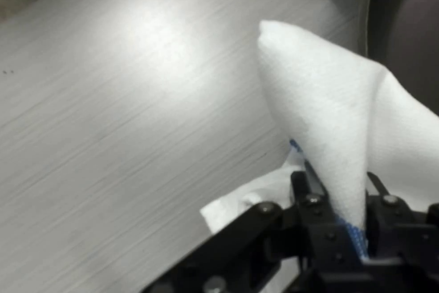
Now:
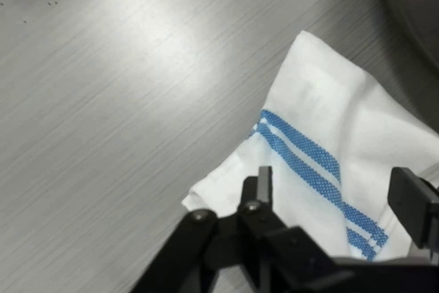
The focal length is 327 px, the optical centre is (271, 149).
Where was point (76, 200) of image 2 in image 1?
[8, 290]
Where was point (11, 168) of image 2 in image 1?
out of view
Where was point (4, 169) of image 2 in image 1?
out of view
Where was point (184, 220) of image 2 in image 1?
on the gripper
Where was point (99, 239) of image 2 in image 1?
out of view
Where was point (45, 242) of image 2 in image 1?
out of view
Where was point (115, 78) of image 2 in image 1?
[67, 156]
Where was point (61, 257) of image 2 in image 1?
out of view
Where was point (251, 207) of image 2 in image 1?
on the gripper
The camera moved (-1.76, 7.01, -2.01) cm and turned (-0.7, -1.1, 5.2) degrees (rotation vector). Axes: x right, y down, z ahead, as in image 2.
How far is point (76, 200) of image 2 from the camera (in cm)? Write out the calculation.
Same point in image 1: (8, 290)
Lens distortion: small
With the camera's turn undone = (8, 290) rotated by (0.7, 1.1, -5.2) degrees = (33, 306)
Parallax in y = 306 - 200 = 106 px
Pixels from centre = 306 - 149 = 157 px
Depth = (focal length * move down - pixels from centre * move ahead) / parallax = (327 * 7.01 - 157 * (-2.01)) / 106 = (2292.27 - (-315.57)) / 106 = 2607.84 / 106 = 24.6 cm
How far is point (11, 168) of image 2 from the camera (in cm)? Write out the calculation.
Same point in image 1: out of view, so can't triangulate
Depth ~ 24.6 cm
